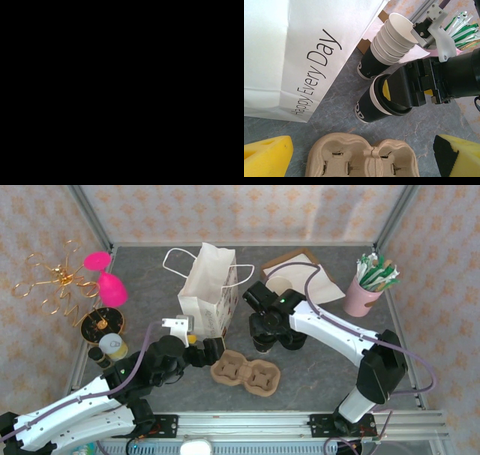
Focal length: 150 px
With respect to the gripper, is the takeout coffee at column 374, row 107 located on the left or on the right?
Answer:
right
Is the gripper going to be short of the takeout coffee at column 374, row 107 even after moving 10 in in the direction it points?
Answer:
no
